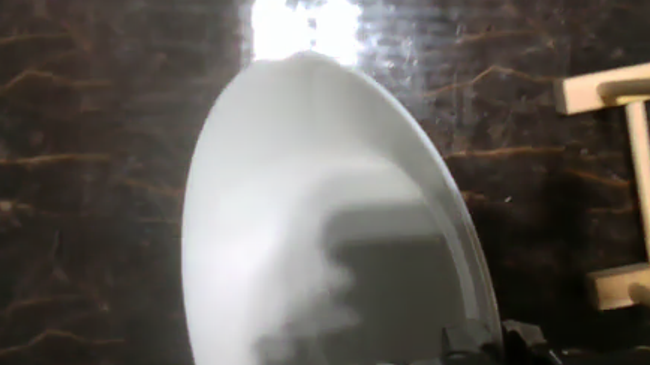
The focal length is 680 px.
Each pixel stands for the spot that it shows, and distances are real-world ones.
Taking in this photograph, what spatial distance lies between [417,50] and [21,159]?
0.751 ft

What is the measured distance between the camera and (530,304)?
39.2 centimetres

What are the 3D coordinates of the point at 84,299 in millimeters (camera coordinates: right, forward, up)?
(-137, 399, -67)

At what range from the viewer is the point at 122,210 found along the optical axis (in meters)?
0.393

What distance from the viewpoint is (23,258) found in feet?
1.304

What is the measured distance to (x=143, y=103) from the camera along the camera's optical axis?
38.8 centimetres

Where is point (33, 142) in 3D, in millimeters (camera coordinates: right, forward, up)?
(-161, 391, 22)

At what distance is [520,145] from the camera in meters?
0.384

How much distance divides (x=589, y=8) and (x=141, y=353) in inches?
12.77

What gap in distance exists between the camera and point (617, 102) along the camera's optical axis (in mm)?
363

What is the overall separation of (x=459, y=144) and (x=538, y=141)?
4.6 cm

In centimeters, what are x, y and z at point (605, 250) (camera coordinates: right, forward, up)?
(16.5, 38.8, -4.0)

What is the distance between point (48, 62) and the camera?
1.269 feet

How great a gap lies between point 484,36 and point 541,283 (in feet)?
0.483

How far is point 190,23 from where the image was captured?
383mm

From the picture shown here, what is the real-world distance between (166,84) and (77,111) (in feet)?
0.169

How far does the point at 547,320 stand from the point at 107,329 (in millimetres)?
256

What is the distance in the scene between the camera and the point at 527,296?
392 millimetres
